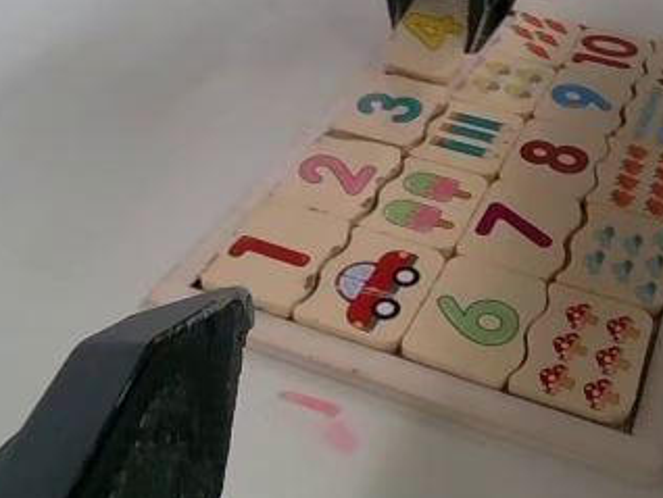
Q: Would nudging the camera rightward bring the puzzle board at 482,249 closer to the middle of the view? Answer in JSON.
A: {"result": "yes"}
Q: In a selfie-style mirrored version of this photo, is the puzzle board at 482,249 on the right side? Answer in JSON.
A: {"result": "no"}
